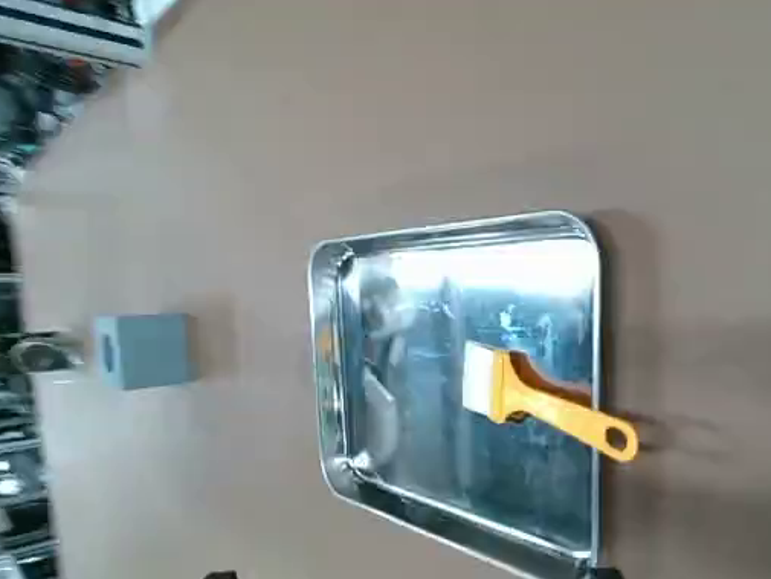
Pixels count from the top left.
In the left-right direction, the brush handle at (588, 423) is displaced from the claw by 3 in to the right.
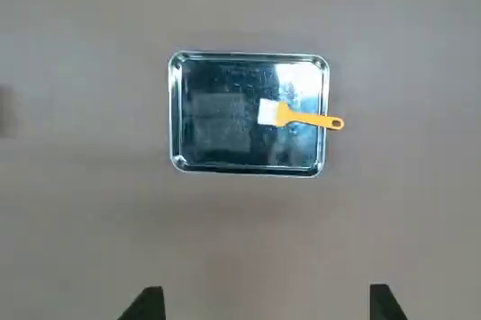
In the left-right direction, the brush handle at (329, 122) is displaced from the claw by 3 in to the right.
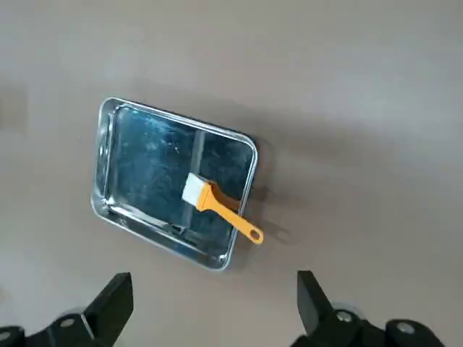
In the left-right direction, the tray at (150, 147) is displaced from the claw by 5 in to the left.
